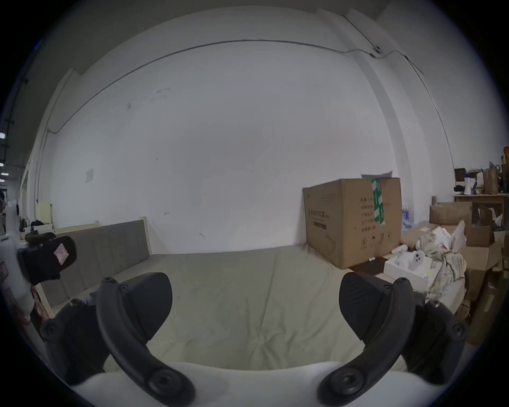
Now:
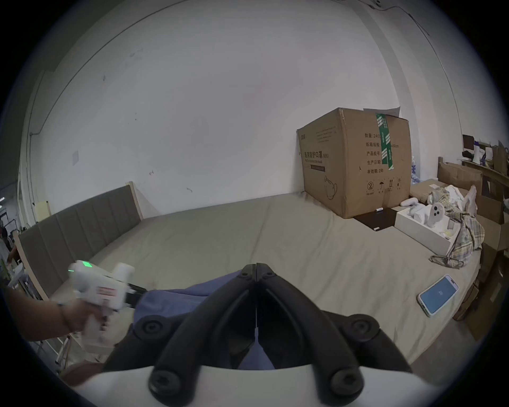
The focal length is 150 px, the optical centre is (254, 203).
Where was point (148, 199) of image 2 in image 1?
[159, 237]
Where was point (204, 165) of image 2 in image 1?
[218, 214]
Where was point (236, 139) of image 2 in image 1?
[249, 194]
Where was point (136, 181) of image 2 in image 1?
[150, 217]
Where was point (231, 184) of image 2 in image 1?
[241, 234]
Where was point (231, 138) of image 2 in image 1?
[244, 193]
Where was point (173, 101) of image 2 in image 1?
[194, 149]
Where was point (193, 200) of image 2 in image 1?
[204, 245]
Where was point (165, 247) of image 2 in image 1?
[184, 288]
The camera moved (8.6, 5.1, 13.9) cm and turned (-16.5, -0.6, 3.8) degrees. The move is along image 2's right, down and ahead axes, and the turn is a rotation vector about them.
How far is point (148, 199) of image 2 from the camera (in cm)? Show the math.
Match in image 1: (159, 237)
Lens distortion: too large to triangulate
Estimated depth: about 116.0 cm
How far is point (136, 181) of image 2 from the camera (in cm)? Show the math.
Match in image 1: (150, 217)
Lens distortion: too large to triangulate
Estimated depth: about 110.6 cm
